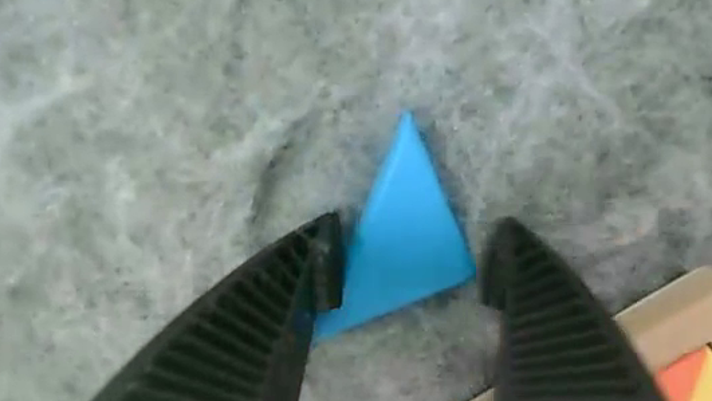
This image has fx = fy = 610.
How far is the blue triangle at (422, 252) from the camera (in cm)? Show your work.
True span ≈ 2.6 cm
Edge pixels: (355, 224), (473, 274)
Apparent span = √((473 − 355)² + (274 − 224)²) = 128 px
Depth = focal length × true span / apparent span = 610 × 2.6 / 128 = 12.4 cm
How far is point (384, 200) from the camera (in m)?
0.116
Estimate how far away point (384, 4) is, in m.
0.112
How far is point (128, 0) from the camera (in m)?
0.108
